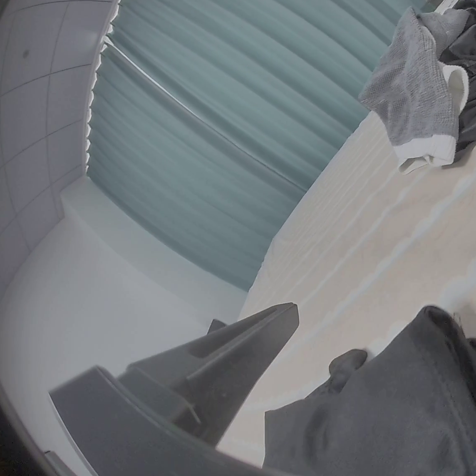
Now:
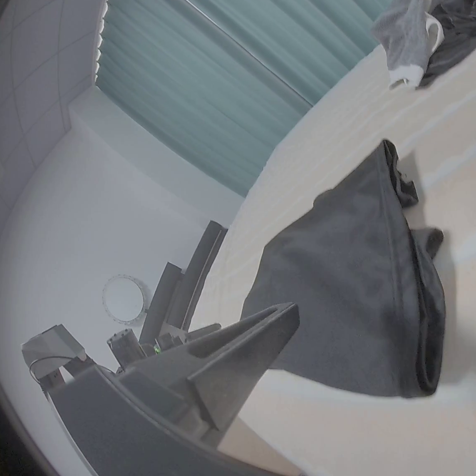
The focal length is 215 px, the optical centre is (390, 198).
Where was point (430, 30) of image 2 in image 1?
[450, 81]
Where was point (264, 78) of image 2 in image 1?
[252, 167]
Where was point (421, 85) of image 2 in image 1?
[455, 162]
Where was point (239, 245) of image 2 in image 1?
hidden
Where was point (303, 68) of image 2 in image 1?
[291, 153]
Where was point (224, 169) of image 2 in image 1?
[221, 263]
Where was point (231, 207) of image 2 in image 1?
[233, 302]
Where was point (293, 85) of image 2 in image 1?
[283, 171]
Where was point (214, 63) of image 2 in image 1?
[200, 155]
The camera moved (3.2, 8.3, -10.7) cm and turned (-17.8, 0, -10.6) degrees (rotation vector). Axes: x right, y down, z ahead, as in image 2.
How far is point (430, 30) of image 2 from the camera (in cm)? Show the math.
Match in image 1: (450, 81)
Lens distortion: too large to triangulate
Depth ≈ 26.3 cm
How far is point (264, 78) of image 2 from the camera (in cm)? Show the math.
Match in image 1: (252, 167)
Lens distortion: too large to triangulate
Depth ≈ 143.6 cm
